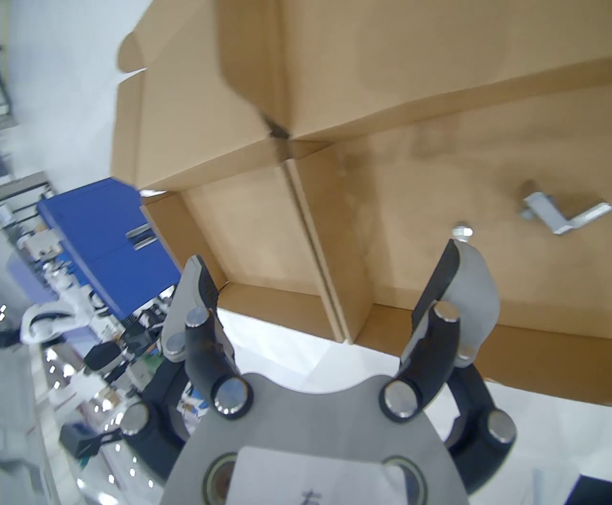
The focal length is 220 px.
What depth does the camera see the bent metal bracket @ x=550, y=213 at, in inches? 5.7 inches
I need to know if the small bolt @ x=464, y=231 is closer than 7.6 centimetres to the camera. No
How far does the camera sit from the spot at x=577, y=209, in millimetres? 145 millimetres
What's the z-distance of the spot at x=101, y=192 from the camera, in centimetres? 94.1 centimetres
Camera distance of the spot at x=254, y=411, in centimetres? 5.5 centimetres
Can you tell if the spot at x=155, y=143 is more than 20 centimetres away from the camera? Yes
